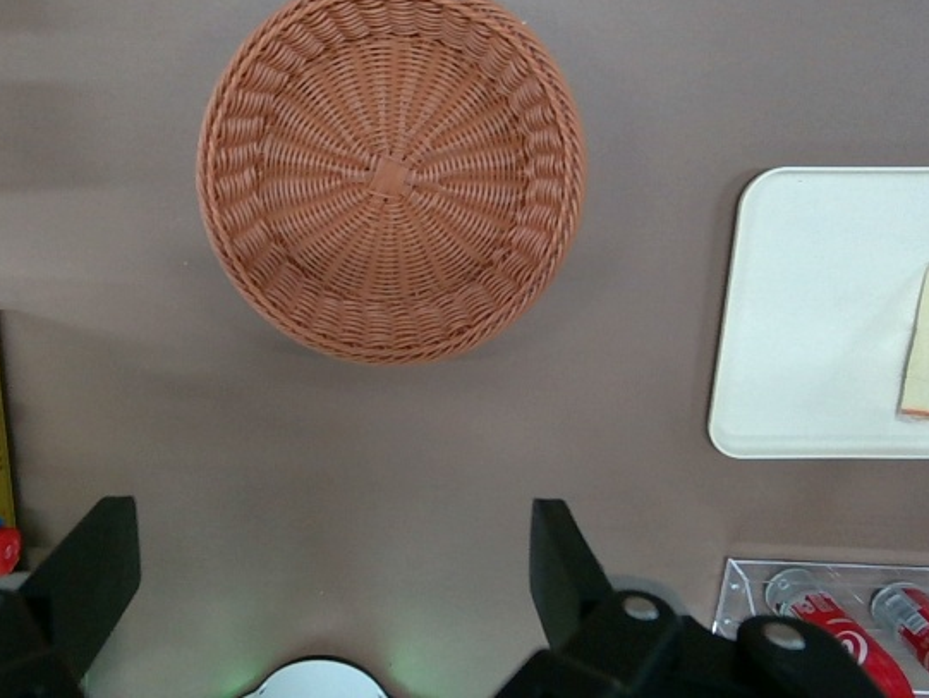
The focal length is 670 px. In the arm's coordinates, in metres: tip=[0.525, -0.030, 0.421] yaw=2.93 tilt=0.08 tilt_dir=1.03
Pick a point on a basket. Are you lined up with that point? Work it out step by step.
Basket: pixel (390, 152)
Where the gripper would land: (383, 241)
Offset right in the image: about 0.007 m
Offset up in the image: about 0.073 m
Image right, in the arm's axes = (cos(yaw), sin(yaw)) = (cos(2.93), sin(2.93)) = (-0.978, 0.210)
Image up, in the arm's axes = (-sin(yaw), cos(yaw)) = (-0.210, -0.978)
Move = offset right * image right + offset up * image up = 0.007 * (-0.978, 0.210) + 0.073 * (-0.210, -0.978) = (-0.022, -0.070) m
New position = tip + move = (0.525, -0.030) + (-0.022, -0.070) = (0.503, -0.100) m
Distance to move = sqrt((-0.022)^2 + (-0.070)^2) = 0.073 m
Lined up (within 0.02 m)? 0.073 >= 0.02, so no
